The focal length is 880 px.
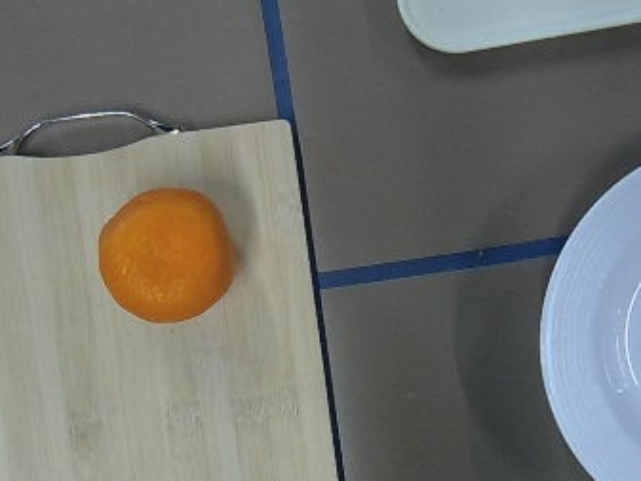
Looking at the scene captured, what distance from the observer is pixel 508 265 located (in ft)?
1.708

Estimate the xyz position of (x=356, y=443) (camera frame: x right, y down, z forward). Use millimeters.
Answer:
(22, 121, 518)

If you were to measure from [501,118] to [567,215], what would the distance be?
0.227 feet

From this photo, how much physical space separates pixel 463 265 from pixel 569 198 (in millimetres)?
73

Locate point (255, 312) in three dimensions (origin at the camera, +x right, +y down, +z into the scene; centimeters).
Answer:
(-3.8, 4.3, 51.4)

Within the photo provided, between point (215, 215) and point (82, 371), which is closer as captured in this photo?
point (215, 215)

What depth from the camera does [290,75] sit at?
0.522 metres

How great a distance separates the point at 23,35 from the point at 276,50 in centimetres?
14.9

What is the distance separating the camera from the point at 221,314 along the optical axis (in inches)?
20.25

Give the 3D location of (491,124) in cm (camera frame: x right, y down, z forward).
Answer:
(10.0, -6.8, 52.2)

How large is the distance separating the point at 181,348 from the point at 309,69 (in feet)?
0.591

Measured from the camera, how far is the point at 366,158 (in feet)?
1.709

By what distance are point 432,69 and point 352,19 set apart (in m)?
0.055

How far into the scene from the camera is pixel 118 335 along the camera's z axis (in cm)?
51.3

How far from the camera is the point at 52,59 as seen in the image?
522 mm

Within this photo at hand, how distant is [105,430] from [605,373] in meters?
0.292

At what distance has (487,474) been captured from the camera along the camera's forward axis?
0.518m

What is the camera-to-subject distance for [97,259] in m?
0.465

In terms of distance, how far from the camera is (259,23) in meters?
0.522

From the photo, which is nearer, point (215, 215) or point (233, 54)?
point (215, 215)

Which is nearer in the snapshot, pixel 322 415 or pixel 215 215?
pixel 215 215
